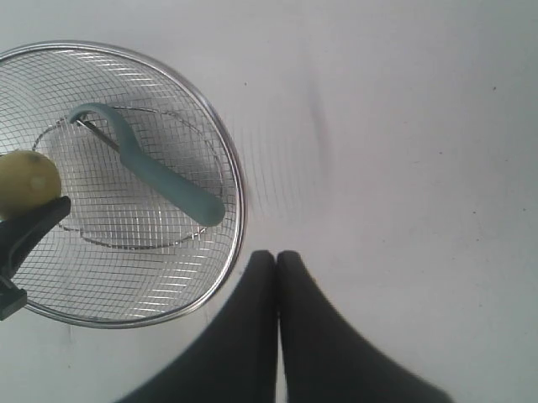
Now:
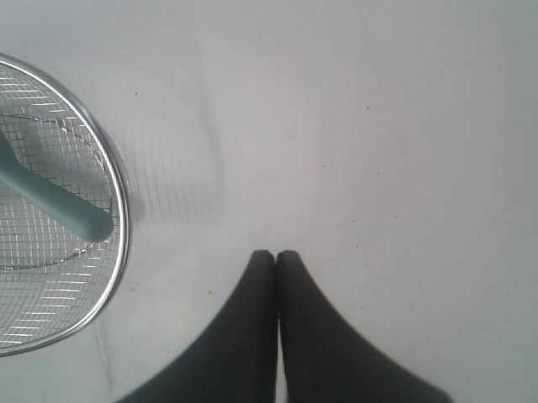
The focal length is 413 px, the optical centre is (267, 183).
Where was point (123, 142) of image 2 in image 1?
[234, 131]
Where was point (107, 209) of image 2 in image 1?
[218, 195]
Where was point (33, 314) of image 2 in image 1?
[153, 291]
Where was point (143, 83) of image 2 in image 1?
[253, 73]
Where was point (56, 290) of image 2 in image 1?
[173, 270]
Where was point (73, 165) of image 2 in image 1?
[188, 154]
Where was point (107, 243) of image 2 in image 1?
[218, 227]
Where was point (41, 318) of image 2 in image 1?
[161, 295]
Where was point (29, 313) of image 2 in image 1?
[149, 290]
